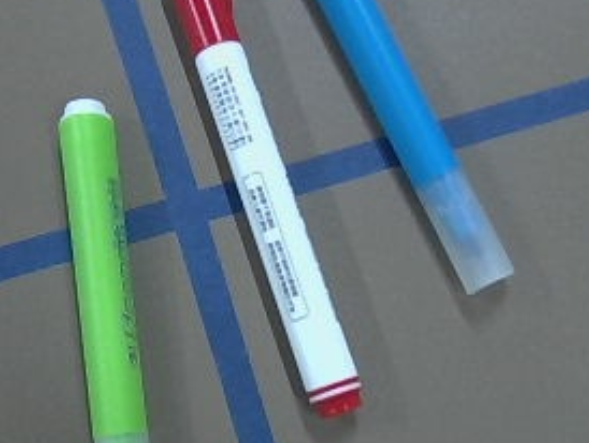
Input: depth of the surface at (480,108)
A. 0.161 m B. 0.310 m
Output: B
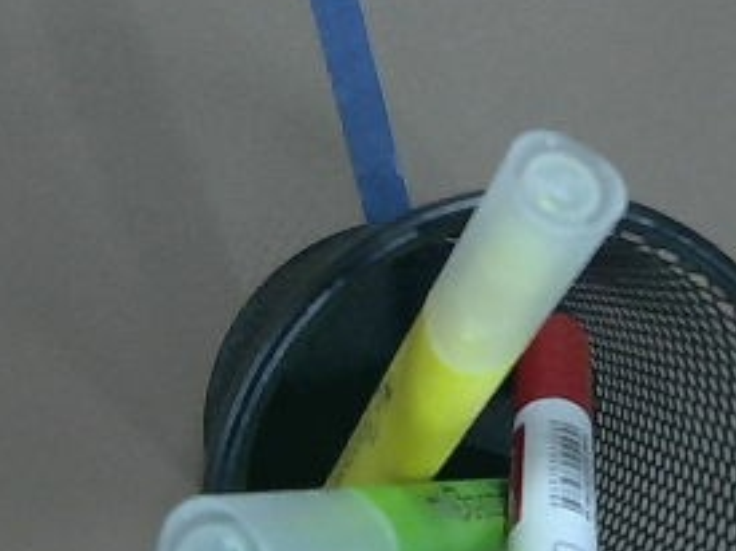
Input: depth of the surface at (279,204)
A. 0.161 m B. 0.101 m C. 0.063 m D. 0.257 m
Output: D
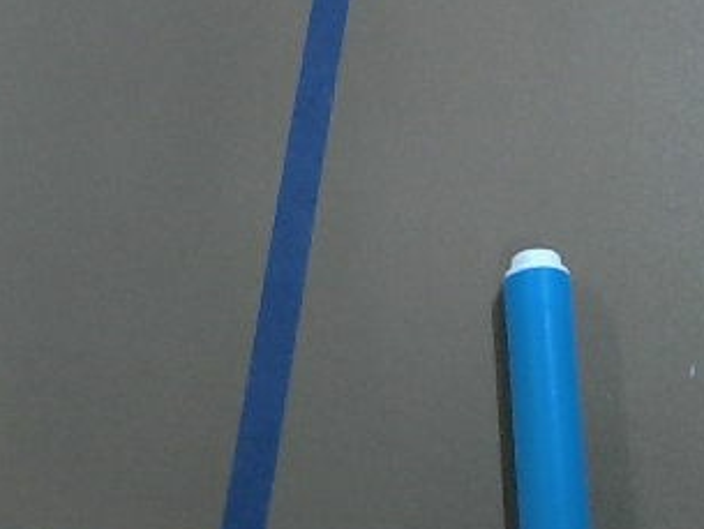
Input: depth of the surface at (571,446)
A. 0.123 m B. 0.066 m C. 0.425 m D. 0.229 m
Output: D
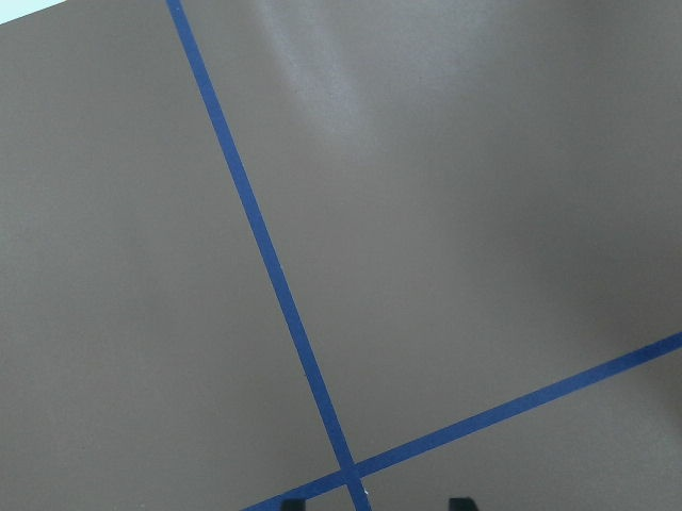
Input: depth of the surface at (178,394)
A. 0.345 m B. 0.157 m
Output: A
